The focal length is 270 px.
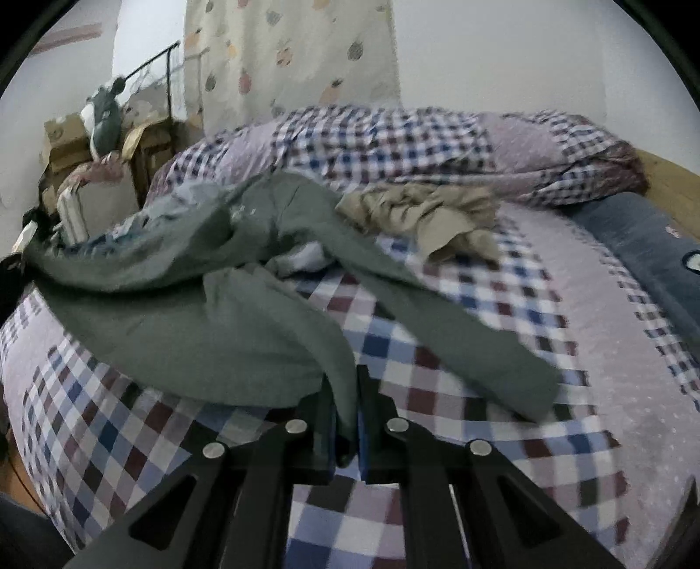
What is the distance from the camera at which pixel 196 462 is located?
5.5cm

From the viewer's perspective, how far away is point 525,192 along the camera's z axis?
0.600 meters

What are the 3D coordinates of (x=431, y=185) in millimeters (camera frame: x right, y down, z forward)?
(230, -321, 648)

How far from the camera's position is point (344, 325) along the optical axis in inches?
10.72

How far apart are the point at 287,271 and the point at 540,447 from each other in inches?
13.19

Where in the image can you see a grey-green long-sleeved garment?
(210, 324)

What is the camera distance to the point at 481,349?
0.223 m

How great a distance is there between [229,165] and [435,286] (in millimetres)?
784

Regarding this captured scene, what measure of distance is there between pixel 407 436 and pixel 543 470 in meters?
0.162

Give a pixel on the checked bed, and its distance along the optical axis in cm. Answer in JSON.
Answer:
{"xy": [503, 442], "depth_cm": 16.3}

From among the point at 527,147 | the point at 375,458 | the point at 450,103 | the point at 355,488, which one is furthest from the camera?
the point at 450,103

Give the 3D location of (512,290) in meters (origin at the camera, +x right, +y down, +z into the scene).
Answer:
(0.233, -0.020, 0.323)

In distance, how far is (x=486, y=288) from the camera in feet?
1.077

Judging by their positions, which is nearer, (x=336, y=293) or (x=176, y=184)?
(x=336, y=293)

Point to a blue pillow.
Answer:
[648,245]

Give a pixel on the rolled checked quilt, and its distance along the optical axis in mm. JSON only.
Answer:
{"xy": [394, 145], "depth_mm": 637}

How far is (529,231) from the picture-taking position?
48.0 cm

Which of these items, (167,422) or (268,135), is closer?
(167,422)

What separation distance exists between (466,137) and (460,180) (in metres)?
0.135

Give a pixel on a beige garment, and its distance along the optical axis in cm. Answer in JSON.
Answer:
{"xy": [429, 210], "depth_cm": 36.8}

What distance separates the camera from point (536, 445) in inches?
5.94

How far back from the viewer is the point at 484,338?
231 millimetres
